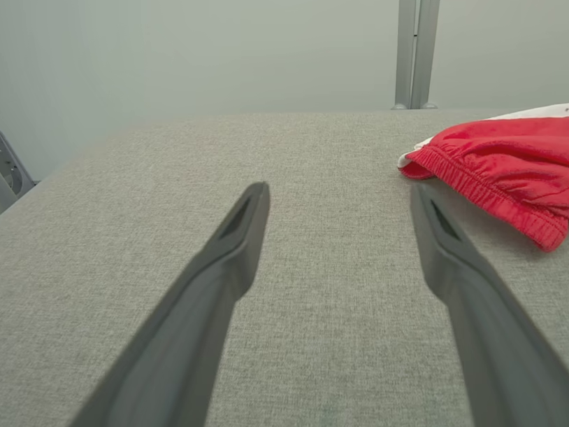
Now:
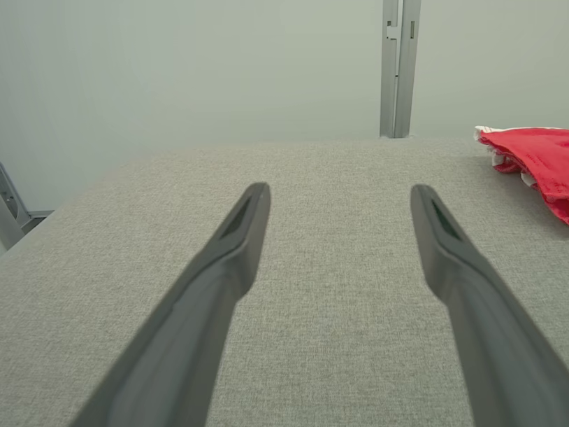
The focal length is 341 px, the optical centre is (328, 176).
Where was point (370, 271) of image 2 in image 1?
[363, 289]
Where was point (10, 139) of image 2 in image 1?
[7, 107]
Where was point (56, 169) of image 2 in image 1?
[56, 138]
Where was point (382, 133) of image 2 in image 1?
[397, 100]
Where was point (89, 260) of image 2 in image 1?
[42, 259]
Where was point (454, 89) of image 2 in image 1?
[481, 50]
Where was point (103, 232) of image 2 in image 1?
[64, 223]
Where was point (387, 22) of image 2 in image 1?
out of view
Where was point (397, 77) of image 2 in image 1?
[416, 36]
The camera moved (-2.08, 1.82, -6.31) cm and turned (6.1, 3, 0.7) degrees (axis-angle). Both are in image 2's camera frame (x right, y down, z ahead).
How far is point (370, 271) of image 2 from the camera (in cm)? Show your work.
In image 1: (363, 289)
Lens distortion: small
Without the rotation = (363, 289) rotated by (-6.1, -3, -0.7) degrees = (348, 330)
Disparity in y = 330 - 271 = 59 px
Pixels from centre = 330 - 176 = 154 px
Depth = (focal length · move down - pixels from centre · move ahead) / disparity = (341 · 1.82 - 154 · (-6.31)) / 59 = (620.62 - (-971.74)) / 59 = 1592.36 / 59 = 27.0 cm
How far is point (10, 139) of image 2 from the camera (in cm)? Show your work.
In image 1: (7, 107)
Lens distortion: too large to triangulate
Depth ≈ 83.3 cm
